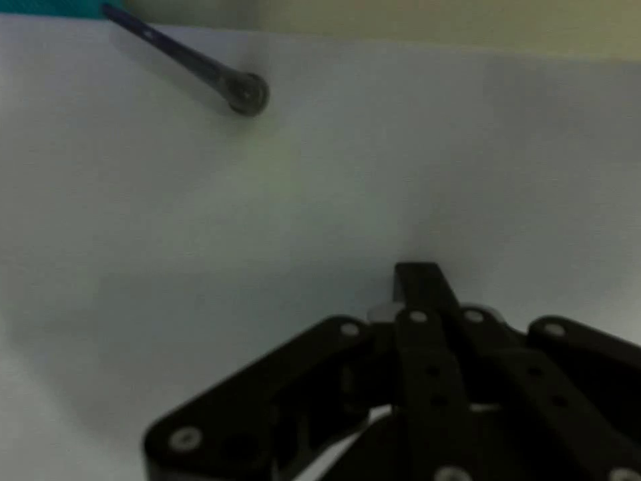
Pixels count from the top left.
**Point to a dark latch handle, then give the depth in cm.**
x=246, y=92, 15.4cm

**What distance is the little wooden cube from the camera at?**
I can't see the little wooden cube here.

